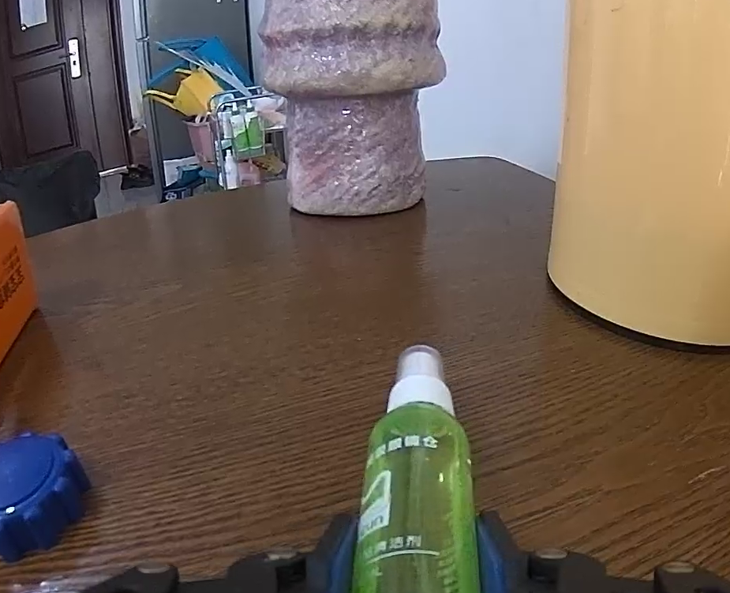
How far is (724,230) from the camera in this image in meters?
0.223

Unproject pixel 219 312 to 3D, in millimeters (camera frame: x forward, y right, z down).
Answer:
(307, -77, 7)

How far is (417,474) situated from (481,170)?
45.6 centimetres

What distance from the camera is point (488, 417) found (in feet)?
0.705

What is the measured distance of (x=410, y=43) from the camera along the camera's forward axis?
0.375 meters

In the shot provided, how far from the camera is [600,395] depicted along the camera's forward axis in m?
0.223

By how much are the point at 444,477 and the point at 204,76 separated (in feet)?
8.198

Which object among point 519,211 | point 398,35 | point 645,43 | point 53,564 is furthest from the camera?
point 519,211

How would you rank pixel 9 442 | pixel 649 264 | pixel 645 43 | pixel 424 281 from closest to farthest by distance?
pixel 9 442 < pixel 645 43 < pixel 649 264 < pixel 424 281

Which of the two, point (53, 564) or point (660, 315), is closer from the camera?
point (53, 564)

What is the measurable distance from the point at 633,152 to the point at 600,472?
5.57 inches

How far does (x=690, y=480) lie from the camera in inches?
6.83

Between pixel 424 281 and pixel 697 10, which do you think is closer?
pixel 697 10

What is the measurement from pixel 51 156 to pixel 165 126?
199.9 centimetres

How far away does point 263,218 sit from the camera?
1.461 ft

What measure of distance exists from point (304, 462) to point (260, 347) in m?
0.085

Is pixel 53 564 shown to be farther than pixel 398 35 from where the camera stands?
No

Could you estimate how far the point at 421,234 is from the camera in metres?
0.392

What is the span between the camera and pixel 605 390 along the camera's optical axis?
0.736 ft

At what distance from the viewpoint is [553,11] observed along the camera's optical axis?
558 millimetres

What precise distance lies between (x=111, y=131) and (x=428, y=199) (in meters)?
4.352

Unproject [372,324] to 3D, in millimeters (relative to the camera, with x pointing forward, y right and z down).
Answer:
(284, 4, 13)

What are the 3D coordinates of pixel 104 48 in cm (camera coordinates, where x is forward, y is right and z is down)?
(385.3, -196.7, -192.5)
